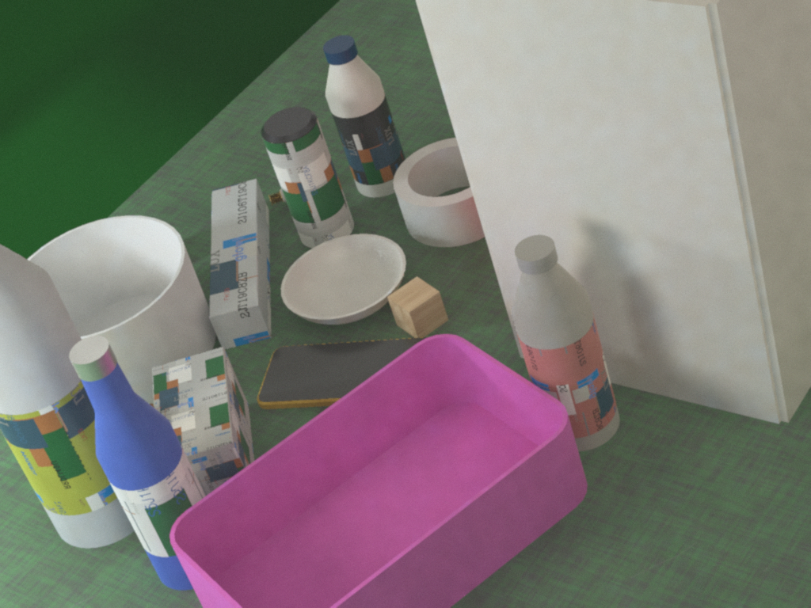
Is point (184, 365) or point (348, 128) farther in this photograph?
point (348, 128)

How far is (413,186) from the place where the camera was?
5.549 feet

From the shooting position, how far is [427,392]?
147.3 centimetres

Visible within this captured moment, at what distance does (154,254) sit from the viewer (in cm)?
168.0

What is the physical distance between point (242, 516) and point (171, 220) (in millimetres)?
488

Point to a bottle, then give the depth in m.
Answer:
(563, 342), 1.346 m

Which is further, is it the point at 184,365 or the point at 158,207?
the point at 158,207

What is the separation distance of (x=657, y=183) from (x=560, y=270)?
0.103 m

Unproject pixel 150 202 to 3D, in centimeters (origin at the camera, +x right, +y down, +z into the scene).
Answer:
(-26.0, -10.4, 184.4)

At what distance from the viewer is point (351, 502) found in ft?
4.715

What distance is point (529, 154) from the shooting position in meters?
1.338

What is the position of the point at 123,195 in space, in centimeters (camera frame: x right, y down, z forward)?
(-32.0, -12.3, 205.0)

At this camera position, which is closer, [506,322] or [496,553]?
[496,553]

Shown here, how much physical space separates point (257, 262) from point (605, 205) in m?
0.429

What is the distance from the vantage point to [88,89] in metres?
1.973

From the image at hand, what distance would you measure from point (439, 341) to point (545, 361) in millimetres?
119

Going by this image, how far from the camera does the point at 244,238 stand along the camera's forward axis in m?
1.682

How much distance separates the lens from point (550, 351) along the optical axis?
4.436ft
